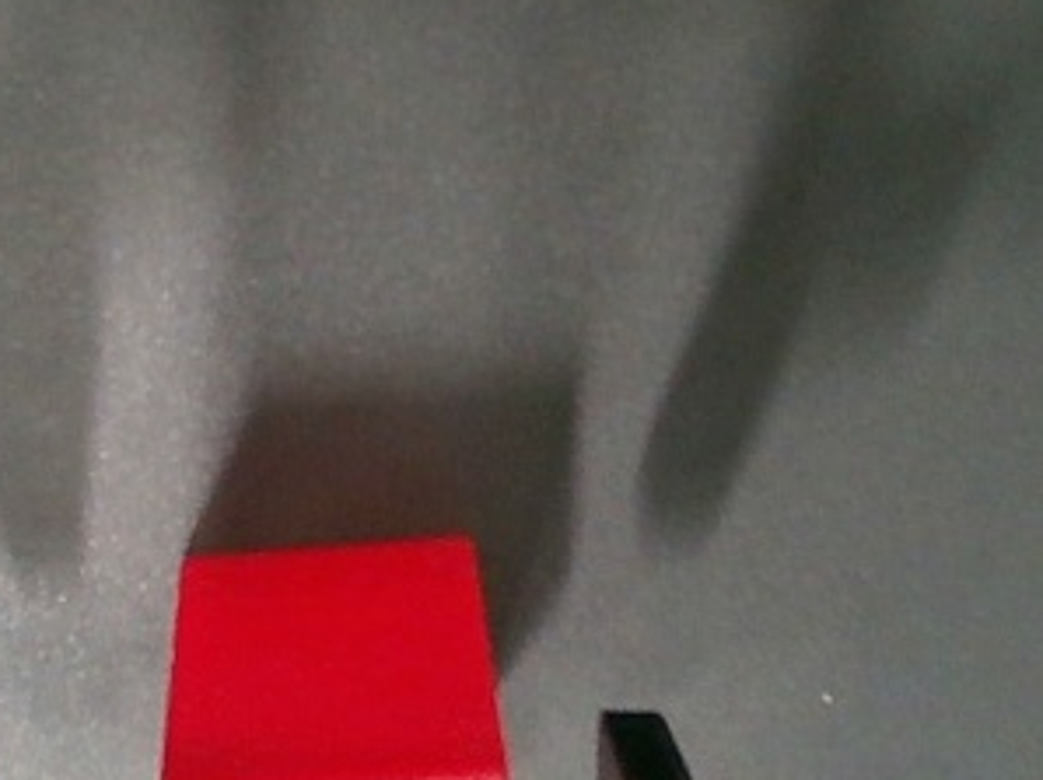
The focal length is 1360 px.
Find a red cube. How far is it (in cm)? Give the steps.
Pixel: (334, 774)
Edges: (163, 777), (501, 751)
Size in the image = √((501 − 163)² + (777 − 751)²) = 339 px
True size ≈ 3.3 cm
Distance from the camera = focal length × true size ÷ size in the image = 1360 × 3.3 ÷ 339 = 13.2 cm
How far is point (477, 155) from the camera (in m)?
0.134
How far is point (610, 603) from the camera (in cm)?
16.7
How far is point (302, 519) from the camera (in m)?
0.159
